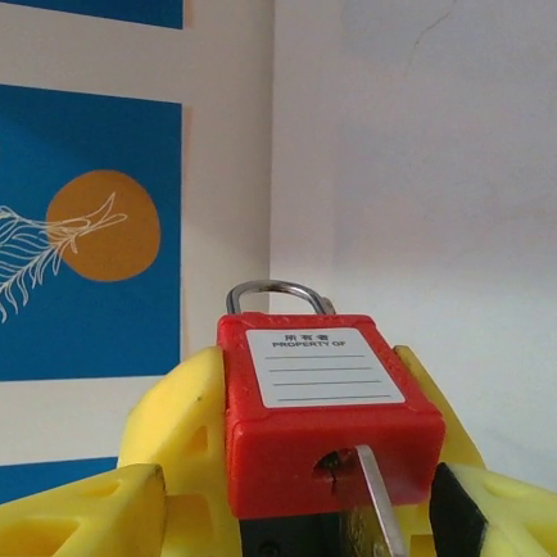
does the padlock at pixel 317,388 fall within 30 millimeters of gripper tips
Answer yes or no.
Yes.
